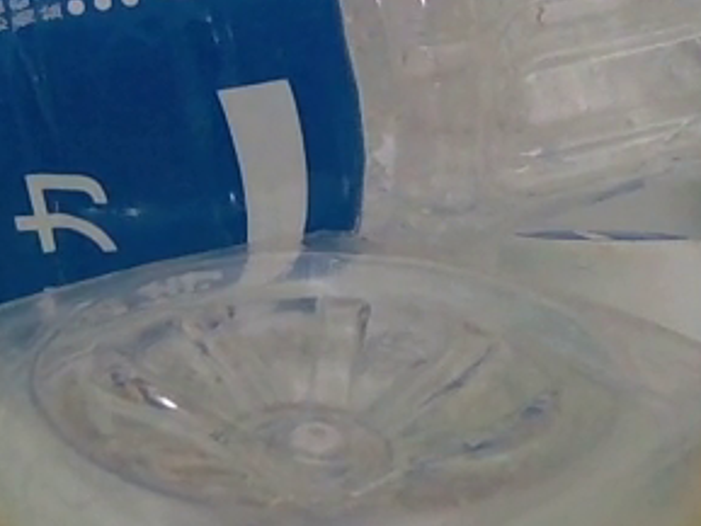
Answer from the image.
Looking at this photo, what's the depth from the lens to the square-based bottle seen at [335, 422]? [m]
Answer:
0.080 m
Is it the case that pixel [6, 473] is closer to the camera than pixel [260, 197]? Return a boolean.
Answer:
True
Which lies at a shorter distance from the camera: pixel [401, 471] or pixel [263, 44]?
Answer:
Pixel [401, 471]
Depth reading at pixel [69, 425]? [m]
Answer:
0.075 m
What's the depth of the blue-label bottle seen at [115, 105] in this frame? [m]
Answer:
0.095 m
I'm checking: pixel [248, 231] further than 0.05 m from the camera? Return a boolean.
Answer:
True
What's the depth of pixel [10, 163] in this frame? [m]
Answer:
0.093 m
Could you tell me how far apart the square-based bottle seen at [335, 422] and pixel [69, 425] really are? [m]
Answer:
0.022 m
